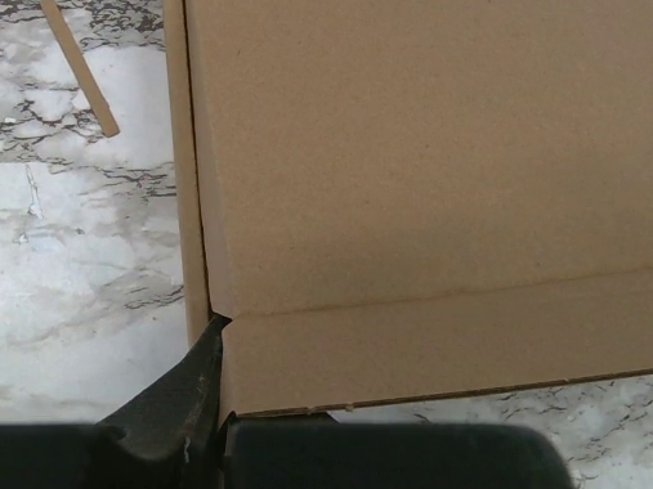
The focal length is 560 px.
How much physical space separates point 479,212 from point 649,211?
4.2 cm

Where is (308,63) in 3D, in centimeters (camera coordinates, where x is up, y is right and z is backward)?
(4.6, -0.5, -14.4)

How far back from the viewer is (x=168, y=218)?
17.6 cm

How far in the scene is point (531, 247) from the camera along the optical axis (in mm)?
131

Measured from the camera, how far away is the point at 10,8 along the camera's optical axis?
17.0 cm

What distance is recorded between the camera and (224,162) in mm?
126

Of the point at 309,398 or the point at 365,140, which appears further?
the point at 365,140

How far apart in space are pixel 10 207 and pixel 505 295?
14.3cm

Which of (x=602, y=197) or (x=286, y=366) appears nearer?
(x=286, y=366)

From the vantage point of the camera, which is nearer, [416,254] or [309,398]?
[309,398]

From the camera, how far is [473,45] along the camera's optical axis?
15.8 cm

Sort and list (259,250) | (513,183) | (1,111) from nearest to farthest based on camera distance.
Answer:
(259,250) < (513,183) < (1,111)

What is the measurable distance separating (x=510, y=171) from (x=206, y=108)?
7.5cm

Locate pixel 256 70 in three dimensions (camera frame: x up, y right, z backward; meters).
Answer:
(0.044, -0.018, -0.140)

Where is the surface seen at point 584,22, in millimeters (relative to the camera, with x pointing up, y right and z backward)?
(64, 73, -170)

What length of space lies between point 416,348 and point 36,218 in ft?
0.406

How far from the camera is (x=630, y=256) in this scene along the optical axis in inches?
5.28

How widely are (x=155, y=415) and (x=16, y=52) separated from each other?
14.5cm

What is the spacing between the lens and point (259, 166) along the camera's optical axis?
127 millimetres

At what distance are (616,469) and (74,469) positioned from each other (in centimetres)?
22.5

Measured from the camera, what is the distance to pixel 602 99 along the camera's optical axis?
15.6 centimetres

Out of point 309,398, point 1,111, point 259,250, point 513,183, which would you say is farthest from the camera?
point 1,111

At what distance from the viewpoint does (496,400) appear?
200 mm
